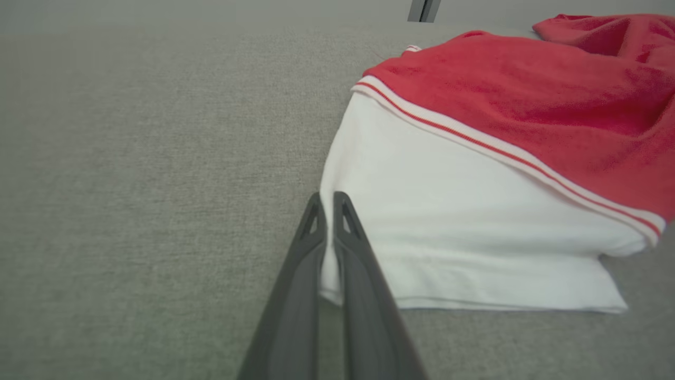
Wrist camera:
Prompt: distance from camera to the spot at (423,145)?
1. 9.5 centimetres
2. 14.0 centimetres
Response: 2. 14.0 centimetres

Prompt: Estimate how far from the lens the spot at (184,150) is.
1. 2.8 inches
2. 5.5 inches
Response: 2. 5.5 inches

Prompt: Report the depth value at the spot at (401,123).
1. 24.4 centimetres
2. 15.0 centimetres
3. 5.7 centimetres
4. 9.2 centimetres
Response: 2. 15.0 centimetres

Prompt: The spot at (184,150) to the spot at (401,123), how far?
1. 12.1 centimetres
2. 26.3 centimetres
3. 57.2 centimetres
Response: 1. 12.1 centimetres

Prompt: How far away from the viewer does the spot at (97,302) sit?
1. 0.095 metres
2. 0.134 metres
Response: 1. 0.095 metres

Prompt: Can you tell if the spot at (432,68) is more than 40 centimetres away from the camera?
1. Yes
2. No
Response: 2. No

